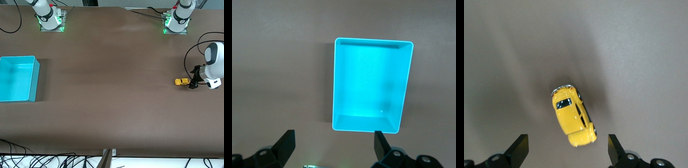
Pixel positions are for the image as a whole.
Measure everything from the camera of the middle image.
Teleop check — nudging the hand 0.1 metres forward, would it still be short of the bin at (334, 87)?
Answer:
yes
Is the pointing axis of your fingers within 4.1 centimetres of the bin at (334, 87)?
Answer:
yes
